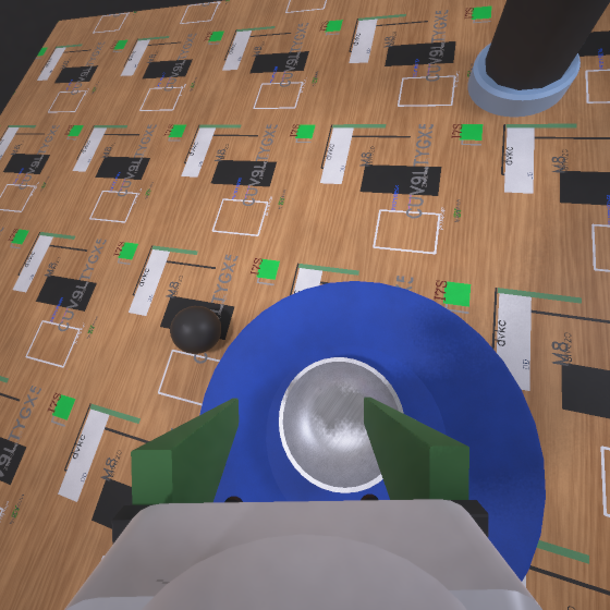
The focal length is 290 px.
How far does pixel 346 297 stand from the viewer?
0.242m

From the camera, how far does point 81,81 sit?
450 mm

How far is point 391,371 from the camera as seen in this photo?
0.232 meters

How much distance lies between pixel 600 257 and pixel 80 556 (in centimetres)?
49.1

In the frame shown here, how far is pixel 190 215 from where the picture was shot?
12.86 inches

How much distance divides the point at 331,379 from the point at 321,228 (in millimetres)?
148

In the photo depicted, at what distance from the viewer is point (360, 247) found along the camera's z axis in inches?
10.78

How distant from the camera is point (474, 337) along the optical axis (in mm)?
210

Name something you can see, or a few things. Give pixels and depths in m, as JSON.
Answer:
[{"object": "plate", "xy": [427, 386], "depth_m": 0.223}, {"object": "bowl", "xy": [333, 423], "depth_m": 0.225}, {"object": "ball", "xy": [195, 329], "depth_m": 0.238}]

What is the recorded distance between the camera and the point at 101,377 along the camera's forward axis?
287 millimetres

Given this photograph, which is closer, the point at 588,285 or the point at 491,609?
the point at 491,609

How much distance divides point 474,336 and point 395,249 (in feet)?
0.329

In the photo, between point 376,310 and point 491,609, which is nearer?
point 491,609

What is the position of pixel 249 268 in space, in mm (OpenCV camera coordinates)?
(-55, -37, 291)

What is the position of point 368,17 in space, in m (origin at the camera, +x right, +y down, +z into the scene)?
(0.081, -0.363, 0.365)

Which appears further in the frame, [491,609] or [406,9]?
[406,9]

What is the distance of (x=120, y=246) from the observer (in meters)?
0.333

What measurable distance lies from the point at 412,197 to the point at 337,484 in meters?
0.253
